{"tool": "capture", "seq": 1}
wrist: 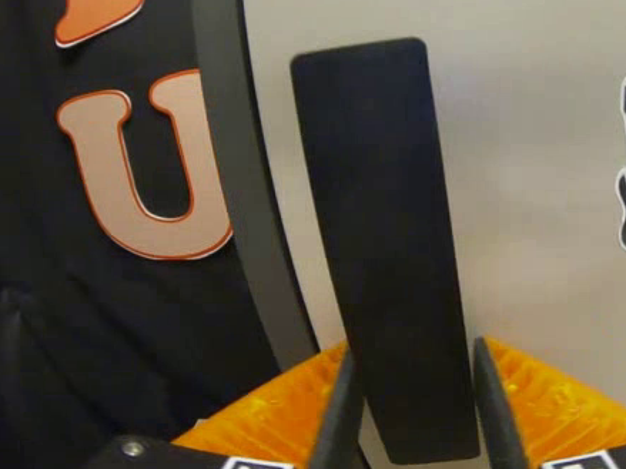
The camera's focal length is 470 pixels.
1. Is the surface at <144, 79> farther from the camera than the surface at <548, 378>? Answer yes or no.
yes
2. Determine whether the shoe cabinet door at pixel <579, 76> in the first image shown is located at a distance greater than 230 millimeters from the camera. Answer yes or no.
no
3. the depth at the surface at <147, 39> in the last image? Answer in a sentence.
The distance between the lens and the surface at <147, 39> in the last image is 556 millimeters.
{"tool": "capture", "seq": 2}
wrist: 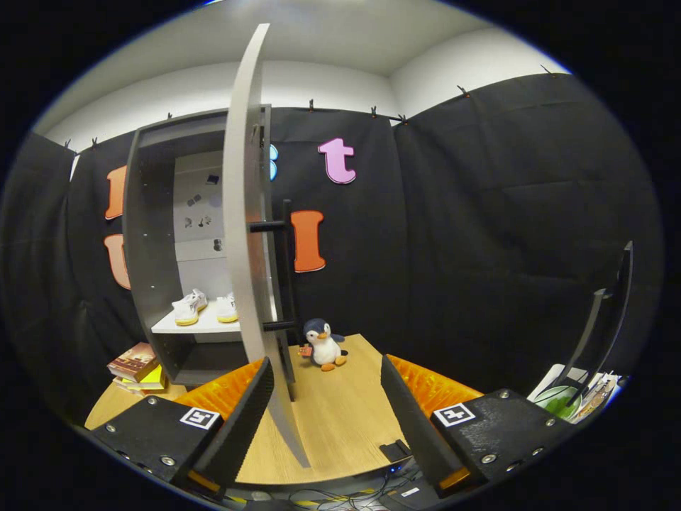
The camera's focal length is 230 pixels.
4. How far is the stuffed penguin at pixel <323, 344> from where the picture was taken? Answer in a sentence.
The range from the camera to the stuffed penguin at pixel <323, 344> is 740 millimeters.
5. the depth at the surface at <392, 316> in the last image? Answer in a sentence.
Relative to the camera, the surface at <392, 316> in the last image sits at a depth of 1149 millimeters.
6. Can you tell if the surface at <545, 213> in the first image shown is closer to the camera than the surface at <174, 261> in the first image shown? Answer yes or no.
yes
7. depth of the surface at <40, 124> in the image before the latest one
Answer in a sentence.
Relative to the camera, the surface at <40, 124> in the image before the latest one sits at a depth of 662 millimeters.
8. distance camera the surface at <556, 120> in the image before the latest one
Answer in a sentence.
The scene depth at the surface at <556, 120> in the image before the latest one is 114 millimeters.
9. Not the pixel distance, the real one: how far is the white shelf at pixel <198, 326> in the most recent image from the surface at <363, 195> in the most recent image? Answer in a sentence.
As the crow flies, the white shelf at pixel <198, 326> in the most recent image to the surface at <363, 195> in the most recent image is 921 millimeters.
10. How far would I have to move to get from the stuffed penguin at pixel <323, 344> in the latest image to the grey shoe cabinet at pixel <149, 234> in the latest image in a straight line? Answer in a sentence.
The straight-line distance between the stuffed penguin at pixel <323, 344> in the latest image and the grey shoe cabinet at pixel <149, 234> in the latest image is 679 millimeters.
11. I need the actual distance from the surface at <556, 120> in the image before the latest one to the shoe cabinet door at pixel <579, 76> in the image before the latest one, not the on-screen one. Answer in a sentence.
The vector from the surface at <556, 120> in the image before the latest one to the shoe cabinet door at pixel <579, 76> in the image before the latest one has a length of 16 millimeters.
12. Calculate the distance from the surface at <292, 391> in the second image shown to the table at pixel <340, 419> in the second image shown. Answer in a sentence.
Measured in 3D, the distance from the surface at <292, 391> in the second image shown to the table at pixel <340, 419> in the second image shown is 180 millimeters.
